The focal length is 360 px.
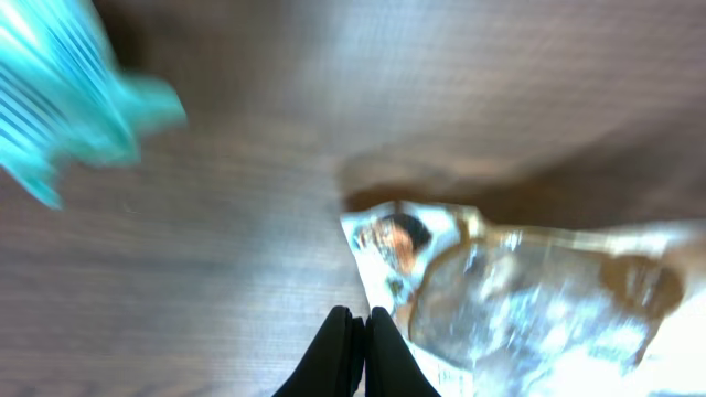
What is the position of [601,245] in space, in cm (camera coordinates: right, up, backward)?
(14.8, -2.7, -21.2)

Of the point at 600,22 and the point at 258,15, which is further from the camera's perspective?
the point at 600,22

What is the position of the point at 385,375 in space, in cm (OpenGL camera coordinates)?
(0.5, -3.1, -6.2)

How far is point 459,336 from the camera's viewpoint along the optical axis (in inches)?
8.27

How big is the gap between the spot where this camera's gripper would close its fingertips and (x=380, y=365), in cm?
3.1

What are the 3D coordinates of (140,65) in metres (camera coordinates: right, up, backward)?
(-0.088, 0.055, -0.146)

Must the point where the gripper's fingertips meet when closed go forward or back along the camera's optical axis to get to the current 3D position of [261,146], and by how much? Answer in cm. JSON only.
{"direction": "forward", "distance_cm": 7.2}

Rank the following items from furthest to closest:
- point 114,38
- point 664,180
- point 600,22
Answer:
point 664,180 → point 600,22 → point 114,38

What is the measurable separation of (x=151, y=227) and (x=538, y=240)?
0.206m

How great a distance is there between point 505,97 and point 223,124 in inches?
5.33

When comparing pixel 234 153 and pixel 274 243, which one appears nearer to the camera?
pixel 234 153

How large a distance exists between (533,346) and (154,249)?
22.4 centimetres

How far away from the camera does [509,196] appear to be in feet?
0.654

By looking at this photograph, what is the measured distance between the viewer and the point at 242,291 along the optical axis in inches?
7.80

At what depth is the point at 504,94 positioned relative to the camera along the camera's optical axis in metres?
0.175

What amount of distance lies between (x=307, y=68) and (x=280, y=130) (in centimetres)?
3.0

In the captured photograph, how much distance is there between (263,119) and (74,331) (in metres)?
0.157

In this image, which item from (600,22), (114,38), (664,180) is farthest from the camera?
(664,180)

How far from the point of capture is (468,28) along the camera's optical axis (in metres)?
0.160

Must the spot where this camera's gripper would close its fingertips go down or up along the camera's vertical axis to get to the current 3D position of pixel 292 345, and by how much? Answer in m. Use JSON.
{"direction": "down", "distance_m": 0.056}

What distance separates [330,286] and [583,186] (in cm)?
15.6

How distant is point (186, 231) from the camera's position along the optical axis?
0.586 ft

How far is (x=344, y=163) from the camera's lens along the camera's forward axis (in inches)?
6.97

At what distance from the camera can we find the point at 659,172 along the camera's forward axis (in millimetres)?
209

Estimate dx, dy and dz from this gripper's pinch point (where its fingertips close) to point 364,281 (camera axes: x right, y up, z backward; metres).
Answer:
(0.007, -0.012, -0.105)

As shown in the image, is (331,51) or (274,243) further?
(274,243)

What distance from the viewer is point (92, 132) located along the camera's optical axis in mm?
123
